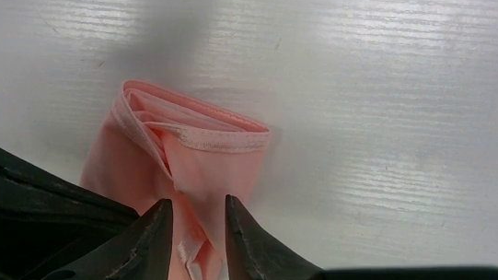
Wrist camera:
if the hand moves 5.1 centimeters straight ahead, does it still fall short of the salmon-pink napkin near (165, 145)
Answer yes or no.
No

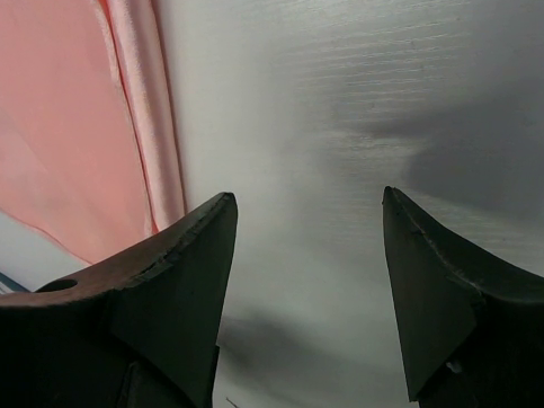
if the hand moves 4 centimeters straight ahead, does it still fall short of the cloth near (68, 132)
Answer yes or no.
Yes

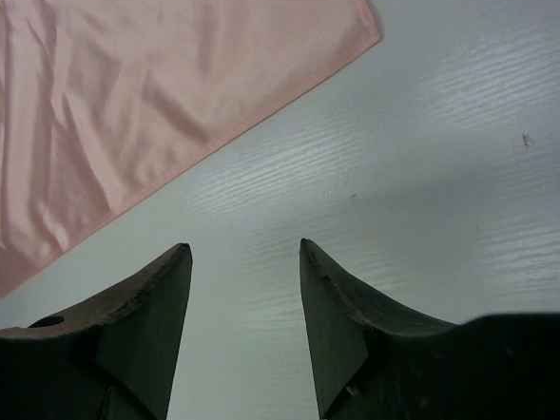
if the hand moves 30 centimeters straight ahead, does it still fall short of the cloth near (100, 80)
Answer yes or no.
No

